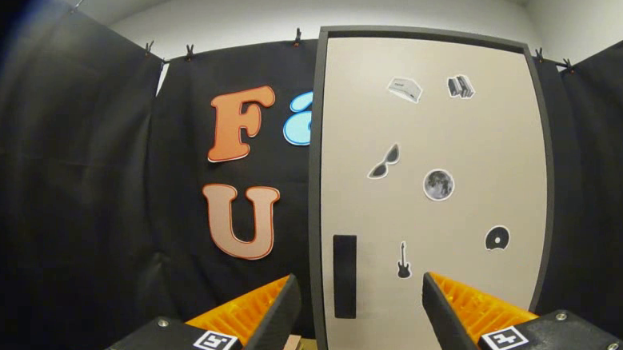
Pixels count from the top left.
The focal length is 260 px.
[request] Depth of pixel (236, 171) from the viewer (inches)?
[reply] About 34 inches.
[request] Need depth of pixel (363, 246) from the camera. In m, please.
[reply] About 0.32 metres.
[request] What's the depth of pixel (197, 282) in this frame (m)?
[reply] About 0.85 metres.
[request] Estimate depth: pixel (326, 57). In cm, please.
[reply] About 36 centimetres.
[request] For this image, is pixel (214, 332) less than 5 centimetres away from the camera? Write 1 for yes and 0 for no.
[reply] 0
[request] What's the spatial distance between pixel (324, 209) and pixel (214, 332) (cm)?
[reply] About 27 centimetres.
